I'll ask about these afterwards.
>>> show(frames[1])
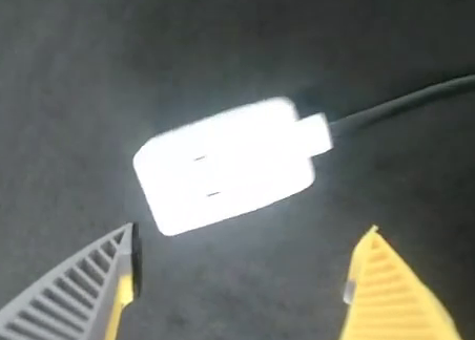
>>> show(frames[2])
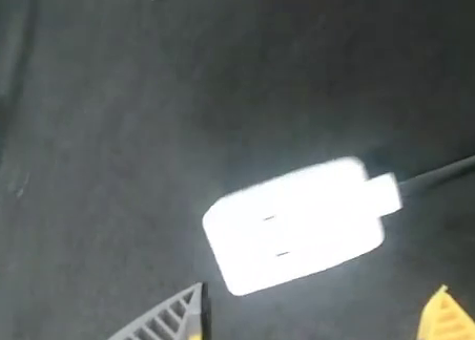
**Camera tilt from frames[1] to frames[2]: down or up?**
Up

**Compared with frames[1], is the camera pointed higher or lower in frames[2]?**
Higher

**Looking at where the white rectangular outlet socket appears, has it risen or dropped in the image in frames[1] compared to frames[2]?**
Risen

